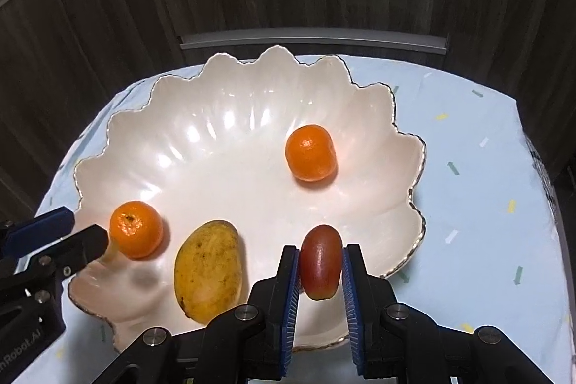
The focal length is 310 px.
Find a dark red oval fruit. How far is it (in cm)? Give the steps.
Pixel: (320, 252)
Edge pixels: (318, 300), (322, 224)
Apparent size = √((322 - 318)² + (300 - 224)²) = 76 px
True size ≈ 3.0 cm
Distance = focal length · true size / apparent size = 310 · 3.0 / 76 = 12.2 cm
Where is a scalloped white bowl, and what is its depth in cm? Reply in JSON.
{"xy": [199, 154], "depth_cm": 28.6}
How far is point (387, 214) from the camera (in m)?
0.20
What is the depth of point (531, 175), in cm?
23.8
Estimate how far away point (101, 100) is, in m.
0.78
